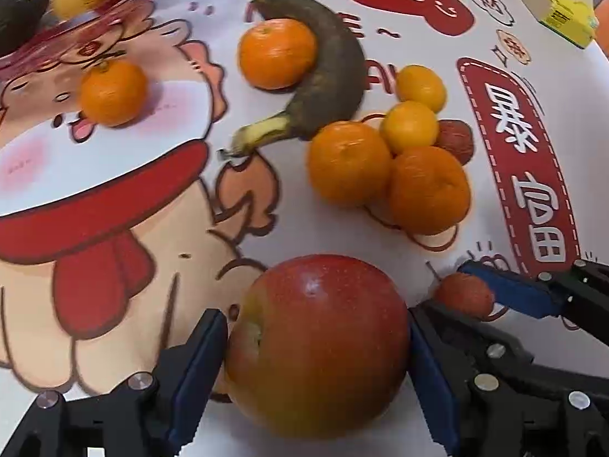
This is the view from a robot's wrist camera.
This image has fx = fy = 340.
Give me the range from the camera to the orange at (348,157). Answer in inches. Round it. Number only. 6
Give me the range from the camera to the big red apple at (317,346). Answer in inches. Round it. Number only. 4
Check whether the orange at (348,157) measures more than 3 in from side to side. no
